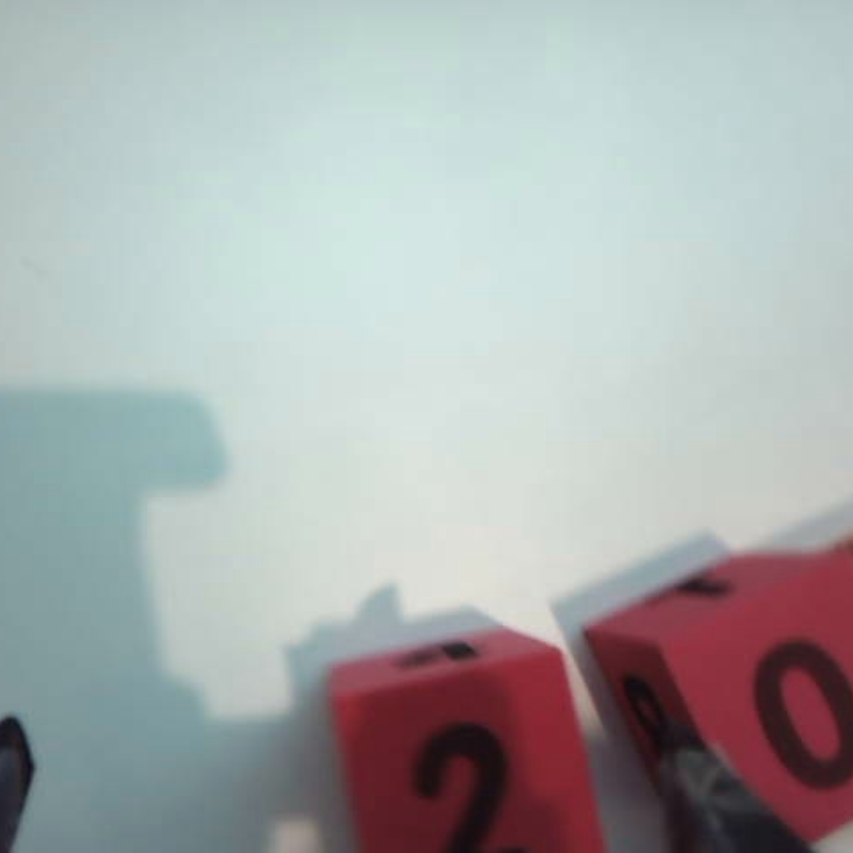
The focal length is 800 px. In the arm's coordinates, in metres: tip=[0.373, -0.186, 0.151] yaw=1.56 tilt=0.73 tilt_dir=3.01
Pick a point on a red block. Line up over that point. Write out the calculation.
Red block: pixel (457, 729)
Going straight down, the gripper lands at: (334, 691)
Gap right in the picture ≈ 0.025 m
Gap up in the picture ≈ -0.007 m
Picture right, in the arm's axes = (cos(yaw), sin(yaw)) = (cos(1.56), sin(1.56)) = (0.011, 1.000)
Picture up, in the arm's axes = (-sin(yaw), cos(yaw)) = (-1.000, 0.011)
Move = gap right × picture right + gap up × picture up = 0.025 × (0.011, 1.000) + (-0.007) × (-1.000, 0.011) = (0.007, 0.025) m
New position = tip + move = (0.373, -0.186) + (0.007, 0.025) = (0.380, -0.161) m
Length of the move = √(0.007² + 0.025²) = 0.026 m
Lined up before the move (within 0.02 m)? 0.026 ≥ 0.02, so no
